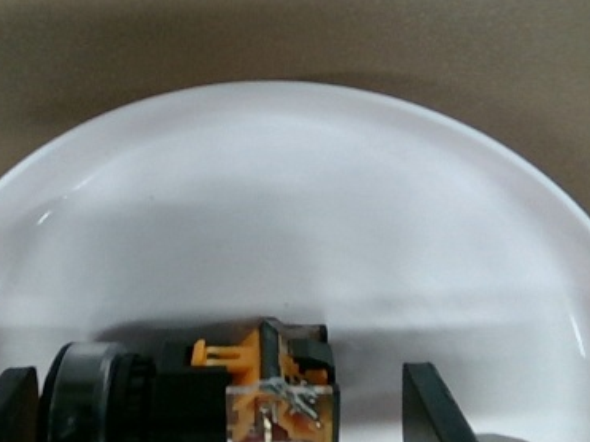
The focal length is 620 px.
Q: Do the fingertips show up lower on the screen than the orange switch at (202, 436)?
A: no
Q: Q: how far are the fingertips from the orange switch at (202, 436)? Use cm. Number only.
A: 2.8
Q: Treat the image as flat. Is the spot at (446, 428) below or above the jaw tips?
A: below
